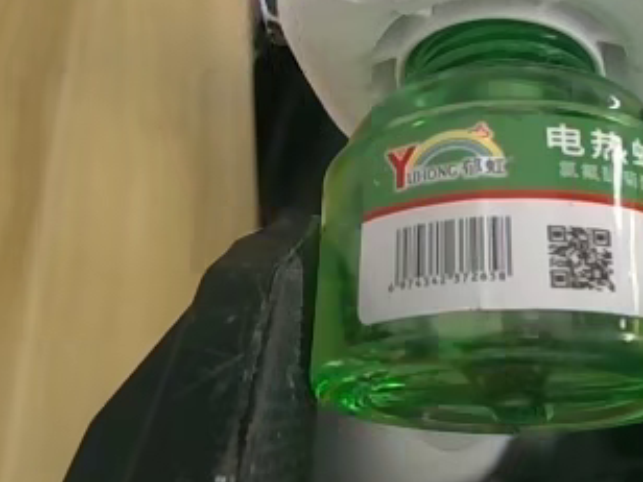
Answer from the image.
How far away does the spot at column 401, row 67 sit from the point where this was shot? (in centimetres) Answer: 9.9 cm
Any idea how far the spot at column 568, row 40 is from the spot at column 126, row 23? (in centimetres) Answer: 39.4 cm
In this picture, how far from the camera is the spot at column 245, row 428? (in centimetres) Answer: 6.4 cm
